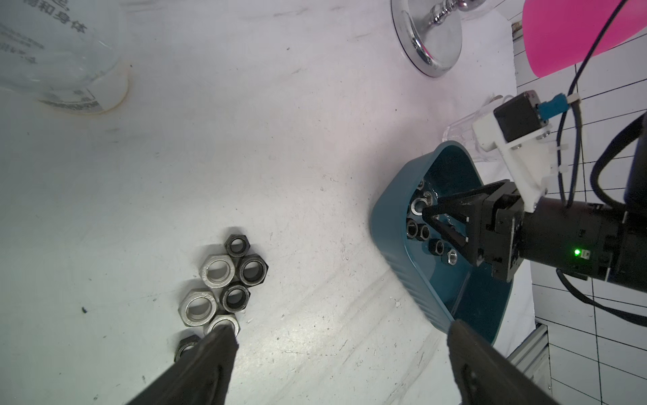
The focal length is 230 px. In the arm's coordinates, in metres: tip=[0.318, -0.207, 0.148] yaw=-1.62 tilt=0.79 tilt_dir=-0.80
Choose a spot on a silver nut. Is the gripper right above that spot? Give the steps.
Silver nut: pixel (194, 319)
Going straight down, the gripper lands at: (256, 277)
Error right in the picture ≈ -0.044 m
Error up in the picture ≈ -0.025 m
Picture right, in the arm's axes = (cos(yaw), sin(yaw)) = (cos(-1.62), sin(-1.62)) = (-0.049, -0.999)
Picture up, in the arm's axes = (-sin(yaw), cos(yaw)) = (0.999, -0.049)
Move = error right × picture right + error up × picture up = -0.044 × (-0.049, -0.999) + (-0.025) × (0.999, -0.049) = (-0.023, 0.045) m
Target = tip + move = (0.318, -0.207) + (-0.023, 0.045) = (0.295, -0.162) m
Length of the move = √((-0.023)² + 0.045²) = 0.051 m
Lined up (within 0.02 m)? 0.051 ≥ 0.02, so no
